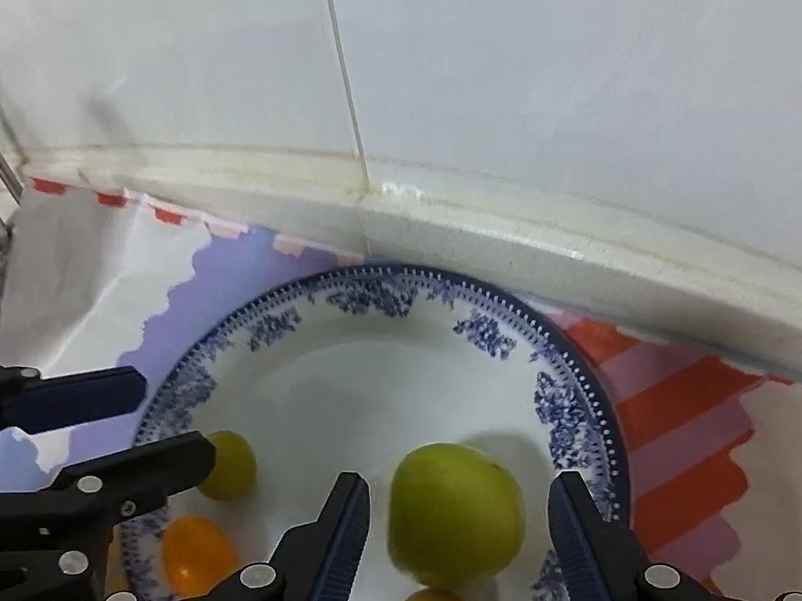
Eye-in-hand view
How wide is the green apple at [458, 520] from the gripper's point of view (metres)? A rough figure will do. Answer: 0.04 metres
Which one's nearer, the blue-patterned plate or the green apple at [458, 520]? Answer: The green apple
